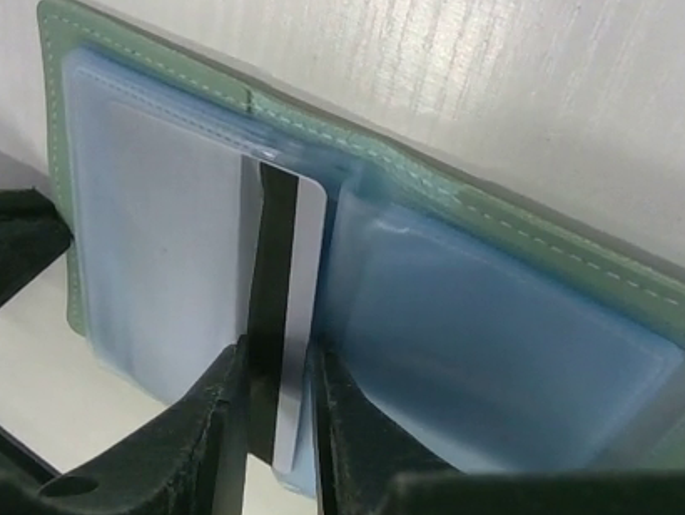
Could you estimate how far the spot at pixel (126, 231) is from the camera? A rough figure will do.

6 in or so.

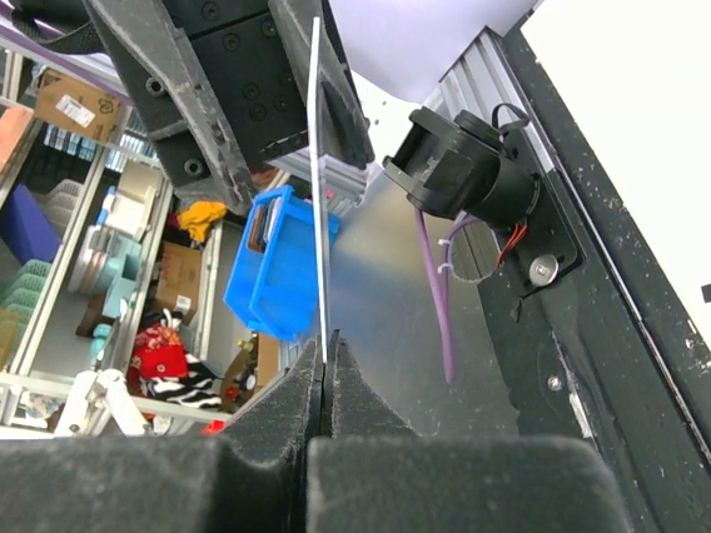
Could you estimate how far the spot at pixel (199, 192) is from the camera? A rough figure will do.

7 in or so.

